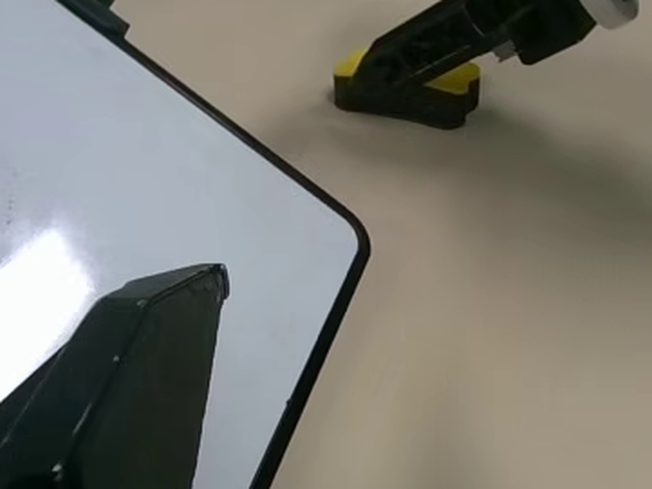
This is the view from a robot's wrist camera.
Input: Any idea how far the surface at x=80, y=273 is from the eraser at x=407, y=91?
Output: 20.6 cm
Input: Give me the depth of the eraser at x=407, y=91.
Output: 34.3 cm
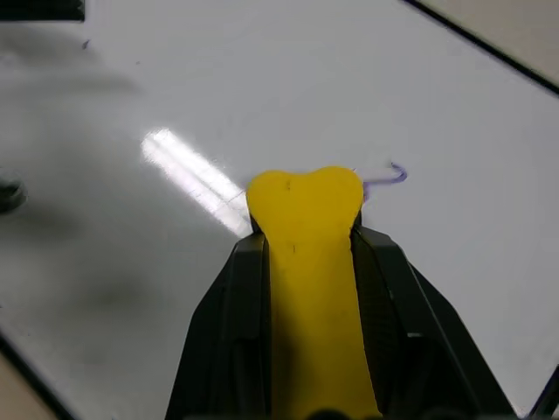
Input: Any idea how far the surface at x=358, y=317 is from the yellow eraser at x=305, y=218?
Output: 3.0 cm
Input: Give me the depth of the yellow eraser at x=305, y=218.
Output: 9.8 cm
